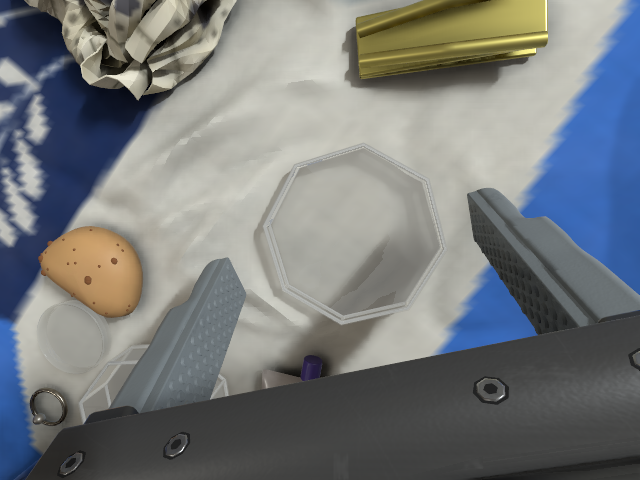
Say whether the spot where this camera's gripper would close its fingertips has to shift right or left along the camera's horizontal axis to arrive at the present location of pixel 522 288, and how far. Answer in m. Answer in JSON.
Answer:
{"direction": "right", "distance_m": 0.043}

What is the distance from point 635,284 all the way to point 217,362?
175 millimetres

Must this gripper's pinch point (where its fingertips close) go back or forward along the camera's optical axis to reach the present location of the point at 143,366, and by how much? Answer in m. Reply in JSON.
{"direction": "back", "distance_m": 0.045}

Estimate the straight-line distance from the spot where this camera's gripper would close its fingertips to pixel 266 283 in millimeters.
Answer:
54

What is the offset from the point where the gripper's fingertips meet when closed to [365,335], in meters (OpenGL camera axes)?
(0.011, -0.043, -0.033)

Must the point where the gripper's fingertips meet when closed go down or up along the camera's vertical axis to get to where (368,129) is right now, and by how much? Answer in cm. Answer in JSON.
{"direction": "up", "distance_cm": 5.3}

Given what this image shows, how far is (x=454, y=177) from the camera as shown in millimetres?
170

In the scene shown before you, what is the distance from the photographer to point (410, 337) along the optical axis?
0.183 m

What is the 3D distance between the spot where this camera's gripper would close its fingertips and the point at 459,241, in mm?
56

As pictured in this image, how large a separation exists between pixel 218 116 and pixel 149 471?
0.482 ft

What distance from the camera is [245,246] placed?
18.7 cm

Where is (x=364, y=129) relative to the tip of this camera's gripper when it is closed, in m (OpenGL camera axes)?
(0.009, 0.053, -0.020)

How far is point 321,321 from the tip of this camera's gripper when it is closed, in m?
0.053

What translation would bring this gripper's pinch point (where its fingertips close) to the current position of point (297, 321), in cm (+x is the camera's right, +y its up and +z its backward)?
(-2.2, -3.7, -3.4)

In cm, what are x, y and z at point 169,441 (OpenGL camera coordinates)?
(-2.5, -3.4, -6.4)

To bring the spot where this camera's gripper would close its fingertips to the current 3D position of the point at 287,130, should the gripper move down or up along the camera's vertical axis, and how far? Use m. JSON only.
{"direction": "up", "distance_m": 0.053}

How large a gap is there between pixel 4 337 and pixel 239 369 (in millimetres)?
140

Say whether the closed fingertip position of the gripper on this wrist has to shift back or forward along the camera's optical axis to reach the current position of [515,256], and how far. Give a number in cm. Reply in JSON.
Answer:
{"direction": "back", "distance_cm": 5.1}

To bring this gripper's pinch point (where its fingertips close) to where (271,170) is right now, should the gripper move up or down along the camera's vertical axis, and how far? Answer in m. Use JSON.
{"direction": "up", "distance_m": 0.035}

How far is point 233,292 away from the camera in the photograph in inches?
5.99
